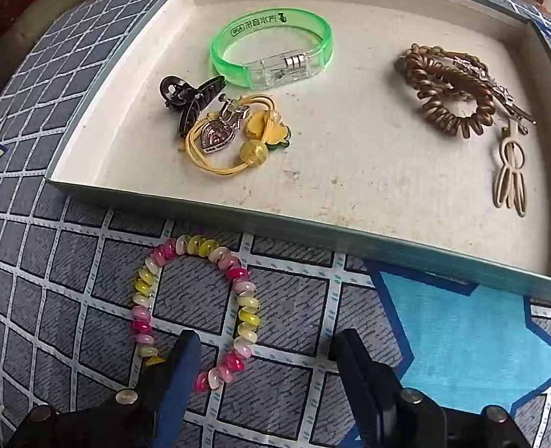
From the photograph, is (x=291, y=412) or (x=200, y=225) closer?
(x=291, y=412)

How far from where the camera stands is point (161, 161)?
16.4cm

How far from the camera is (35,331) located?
0.145 metres

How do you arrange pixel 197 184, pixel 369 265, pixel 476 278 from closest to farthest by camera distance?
pixel 476 278, pixel 369 265, pixel 197 184

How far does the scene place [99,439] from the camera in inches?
2.03

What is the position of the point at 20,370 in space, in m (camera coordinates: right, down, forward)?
(-0.174, 0.093, 0.137)

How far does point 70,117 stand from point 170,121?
0.370ft

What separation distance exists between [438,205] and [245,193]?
0.303 ft

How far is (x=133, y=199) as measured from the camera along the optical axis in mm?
127

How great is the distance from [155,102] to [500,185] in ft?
0.685

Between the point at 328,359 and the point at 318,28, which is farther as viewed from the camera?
the point at 318,28

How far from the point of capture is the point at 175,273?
0.142m

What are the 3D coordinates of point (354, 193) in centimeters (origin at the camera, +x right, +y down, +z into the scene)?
(3.6, -1.4, 13.9)

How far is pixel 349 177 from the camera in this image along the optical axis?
14.2cm

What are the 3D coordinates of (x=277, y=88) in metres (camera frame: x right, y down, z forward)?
(0.001, -0.079, 0.166)

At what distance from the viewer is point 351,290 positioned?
12.8cm

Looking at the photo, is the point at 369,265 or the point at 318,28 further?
the point at 318,28

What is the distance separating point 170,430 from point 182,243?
0.086 m

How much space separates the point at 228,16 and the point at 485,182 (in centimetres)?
21.9

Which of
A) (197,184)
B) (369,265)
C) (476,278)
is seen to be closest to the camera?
(476,278)

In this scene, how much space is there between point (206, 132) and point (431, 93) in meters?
0.120

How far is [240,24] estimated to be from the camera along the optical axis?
7.14 inches

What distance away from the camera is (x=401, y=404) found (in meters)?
0.068
